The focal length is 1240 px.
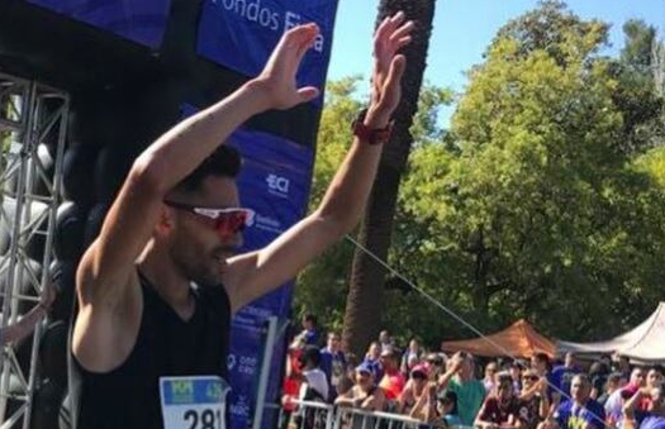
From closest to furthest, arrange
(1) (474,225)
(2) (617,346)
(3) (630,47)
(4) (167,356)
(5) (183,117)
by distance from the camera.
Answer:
(4) (167,356)
(5) (183,117)
(2) (617,346)
(1) (474,225)
(3) (630,47)

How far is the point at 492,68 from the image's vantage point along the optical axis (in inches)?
1385

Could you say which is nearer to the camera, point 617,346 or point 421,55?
point 421,55

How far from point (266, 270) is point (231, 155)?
0.47m

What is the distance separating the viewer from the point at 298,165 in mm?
11345

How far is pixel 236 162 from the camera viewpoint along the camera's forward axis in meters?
2.85

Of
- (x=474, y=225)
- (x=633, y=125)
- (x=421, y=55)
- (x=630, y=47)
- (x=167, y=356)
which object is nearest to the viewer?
(x=167, y=356)

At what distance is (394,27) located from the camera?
3.33 m

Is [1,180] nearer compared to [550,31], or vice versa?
[1,180]

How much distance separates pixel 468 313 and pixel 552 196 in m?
3.69

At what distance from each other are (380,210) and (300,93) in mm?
13660

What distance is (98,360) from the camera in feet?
8.53

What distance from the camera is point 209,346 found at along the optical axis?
2849mm

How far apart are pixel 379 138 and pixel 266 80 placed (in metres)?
0.68

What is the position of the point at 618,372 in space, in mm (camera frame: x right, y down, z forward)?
(3437, 1905, 15376)

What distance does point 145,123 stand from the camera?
33.0 ft

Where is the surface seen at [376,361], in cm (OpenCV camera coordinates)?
(51, 172, 1471)

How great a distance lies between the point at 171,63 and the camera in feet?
33.5

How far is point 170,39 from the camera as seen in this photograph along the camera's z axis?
10.2 metres

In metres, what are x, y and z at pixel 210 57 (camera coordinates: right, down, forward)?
(-1.04, -1.35, 10.53)

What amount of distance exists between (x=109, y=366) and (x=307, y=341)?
13.4m

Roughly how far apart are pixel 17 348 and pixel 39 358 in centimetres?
47

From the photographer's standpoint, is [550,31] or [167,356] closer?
[167,356]
